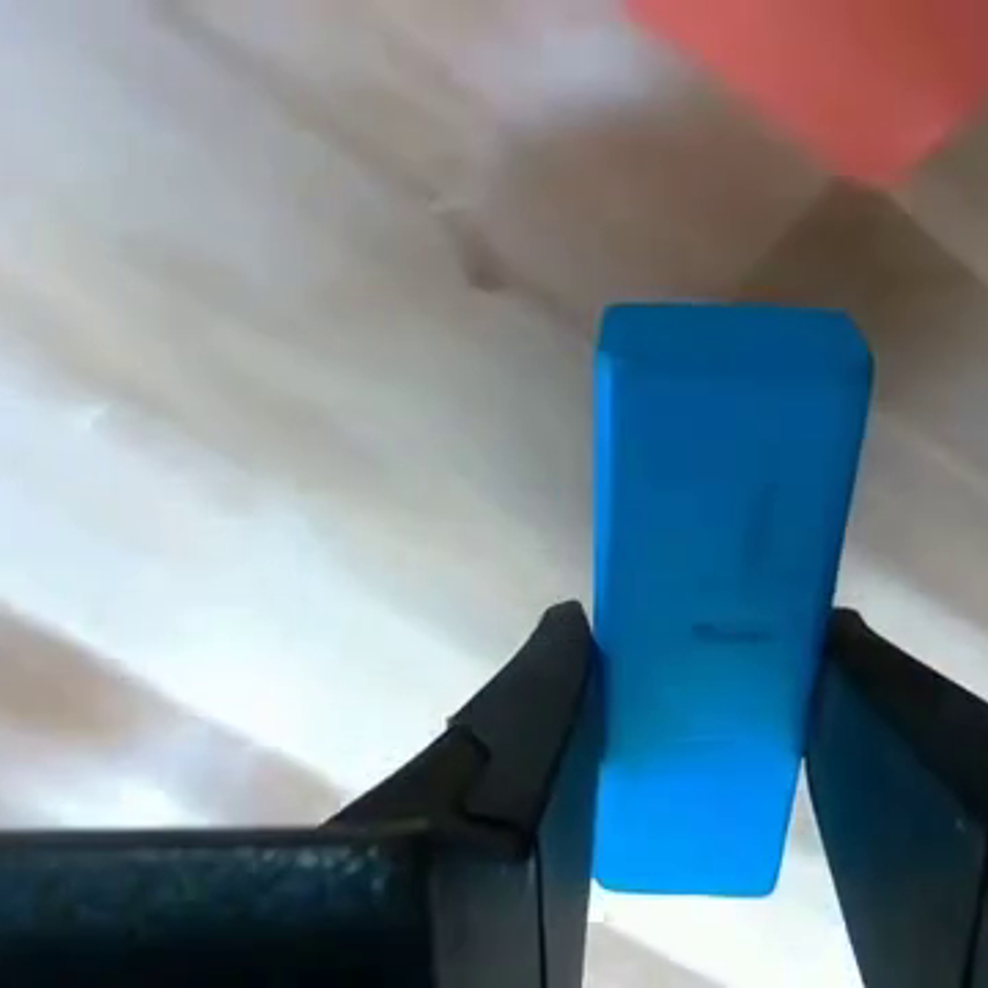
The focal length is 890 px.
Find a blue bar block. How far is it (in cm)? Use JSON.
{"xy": [734, 382], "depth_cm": 7.8}
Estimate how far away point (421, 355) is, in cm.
11.2
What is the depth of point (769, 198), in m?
0.098
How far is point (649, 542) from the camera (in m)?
0.087
